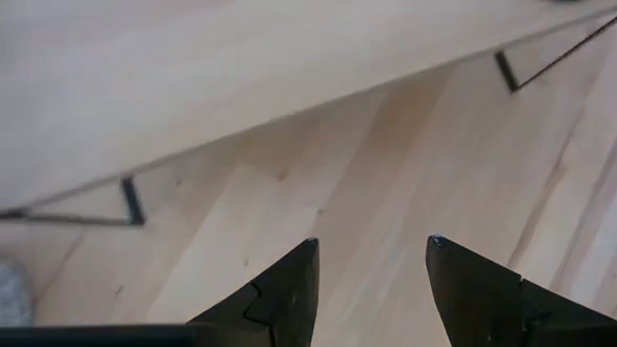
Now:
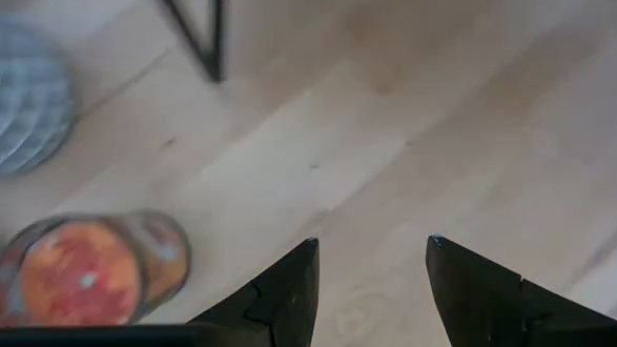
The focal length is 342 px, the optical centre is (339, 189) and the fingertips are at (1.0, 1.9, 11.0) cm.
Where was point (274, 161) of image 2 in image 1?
[212, 268]
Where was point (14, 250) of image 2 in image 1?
out of view
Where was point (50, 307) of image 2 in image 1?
out of view
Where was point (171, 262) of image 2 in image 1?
out of view
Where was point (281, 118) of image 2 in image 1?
[204, 231]
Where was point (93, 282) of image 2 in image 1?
out of view
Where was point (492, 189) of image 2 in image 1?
[407, 219]
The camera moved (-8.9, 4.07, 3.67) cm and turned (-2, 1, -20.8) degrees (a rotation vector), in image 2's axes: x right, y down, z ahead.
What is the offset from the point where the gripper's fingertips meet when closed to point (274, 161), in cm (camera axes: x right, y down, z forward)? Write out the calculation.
In image 1: (212, 268)
Lens distortion: small
With the camera's turn undone = (212, 268) rotated by (2, -1, 20.8) degrees = (188, 205)
Parallax in x = 188 − 274 = -86 px
Pixels from centre = 188 − 339 = -151 px
Depth = (focal length × move right − pixels from centre × move ahead) ÷ parallax = (342 × (-8.9) − (-151) × 3.67) ÷ (-86) = (-3043.8 − (-554.17)) ÷ (-86) = -2489.63 ÷ (-86) = 28.9 cm
Right of the camera = (x − centre x) × depth ÷ focal length = (274 − 339) × 28.9 ÷ 342 = -5.5 cm
Down from the camera = (y − centre y) × depth ÷ focal length = (161 − 189) × 28.9 ÷ 342 = -2.4 cm
Offset = (right, down, depth) − fingertips = (-5.5, -2.4, 28.9) − (1.0, 1.9, 11.0) = (-6.5, -4.3, 17.9) cm
Would the fingertips close on that exact spot? no
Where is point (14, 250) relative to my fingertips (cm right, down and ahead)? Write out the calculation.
In image 1: out of view, so can't triangulate
Depth by eye ≈ 18.1 cm
Right of the camera ≈ -17.4 cm
Down from the camera ≈ 3.3 cm
Offset = (right, down, depth) − fingertips = (-17.4, 3.3, 18.1) − (1.0, 1.9, 11.0) = (-18.4, 1.4, 7.1) cm
Would the fingertips close on that exact spot? no
